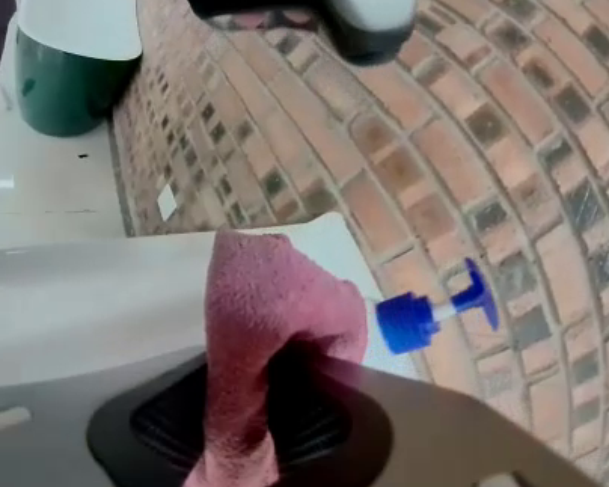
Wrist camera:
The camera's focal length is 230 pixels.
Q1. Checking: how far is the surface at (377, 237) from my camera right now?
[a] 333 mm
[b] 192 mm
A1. [a] 333 mm

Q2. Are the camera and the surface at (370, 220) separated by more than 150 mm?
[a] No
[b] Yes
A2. [b] Yes

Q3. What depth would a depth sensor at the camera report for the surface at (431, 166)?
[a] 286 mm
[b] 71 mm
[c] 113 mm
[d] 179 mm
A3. [a] 286 mm

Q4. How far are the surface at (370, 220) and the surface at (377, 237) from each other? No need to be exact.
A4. 26 mm.

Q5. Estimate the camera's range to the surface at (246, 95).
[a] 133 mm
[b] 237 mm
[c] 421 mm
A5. [c] 421 mm

